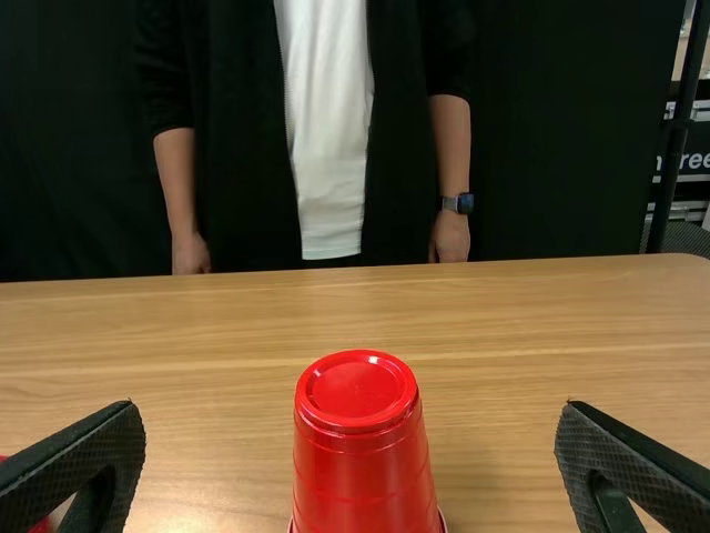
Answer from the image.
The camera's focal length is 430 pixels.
### Which is further off, the spot at pixel (336,317) or the dark metal pole at (678,122)?
a) the spot at pixel (336,317) b) the dark metal pole at (678,122)
b

### Does the spot at pixel (185,114) fall at a range of less than 20 inches from the camera?
a) Yes b) No
b

### Find the distance between the spot at pixel (599,470) and the camera.
a) 3 inches b) 5 inches
a

### Tell me the distance between the camera and the spot at pixel (94,418). Roughly is fine.
3 inches.

### Need depth of the spot at pixel (58,451) from the camera.
a) 5 inches b) 3 inches c) 9 inches d) 2 inches
b

### Need depth of the spot at pixel (225,161) from the camera.
a) 25 inches b) 41 inches c) 15 inches d) 67 inches
a

